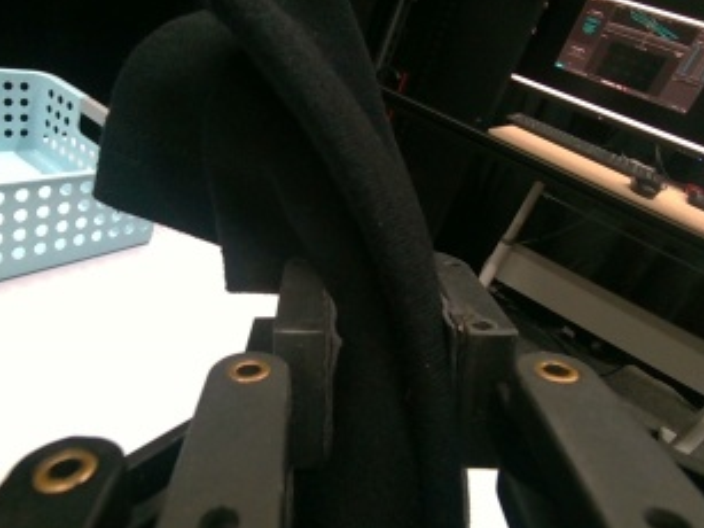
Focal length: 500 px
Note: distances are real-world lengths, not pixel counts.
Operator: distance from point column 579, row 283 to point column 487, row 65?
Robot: 76.5 centimetres.
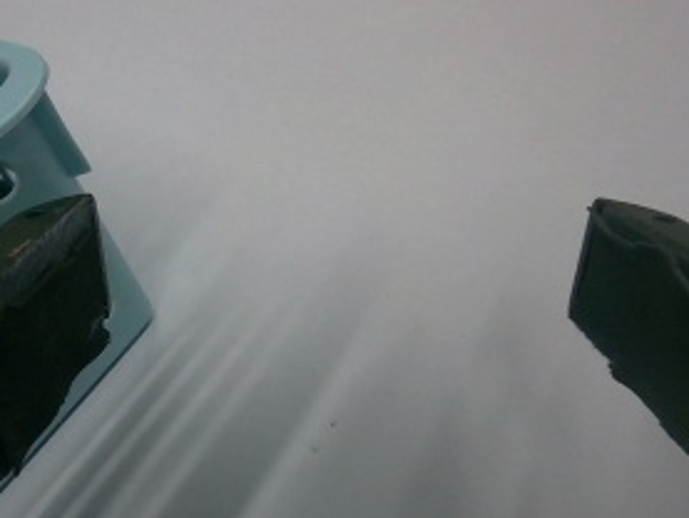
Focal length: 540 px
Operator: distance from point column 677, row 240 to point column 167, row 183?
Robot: 16.8 centimetres.
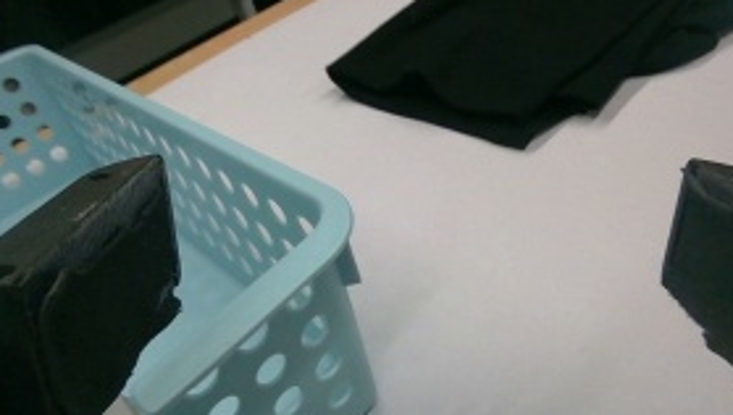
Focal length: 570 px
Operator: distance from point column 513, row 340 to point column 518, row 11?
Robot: 23.4 centimetres.
